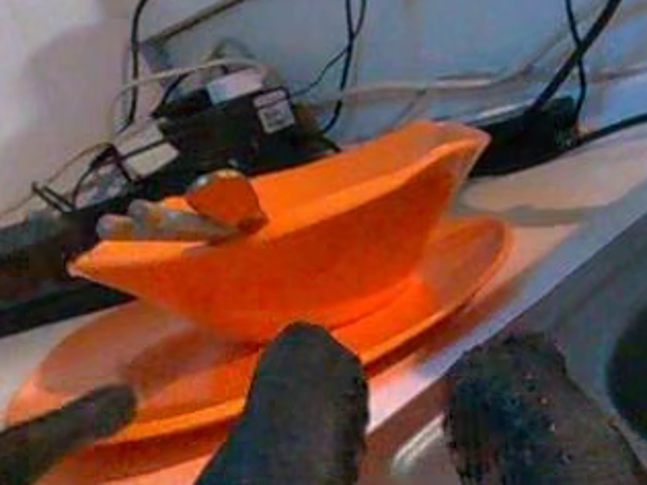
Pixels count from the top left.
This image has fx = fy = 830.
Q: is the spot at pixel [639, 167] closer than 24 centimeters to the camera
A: nope
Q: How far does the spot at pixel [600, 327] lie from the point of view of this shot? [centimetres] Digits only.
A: 28
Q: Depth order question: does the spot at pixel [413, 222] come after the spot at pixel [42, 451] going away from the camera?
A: yep
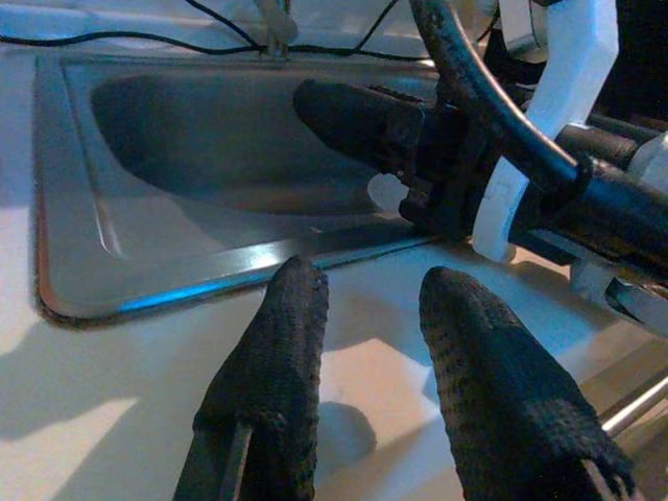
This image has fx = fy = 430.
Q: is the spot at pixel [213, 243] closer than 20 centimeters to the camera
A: yep
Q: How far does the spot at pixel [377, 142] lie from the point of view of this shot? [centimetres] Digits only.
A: 16
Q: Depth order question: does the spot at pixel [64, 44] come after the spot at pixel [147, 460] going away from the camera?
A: yep
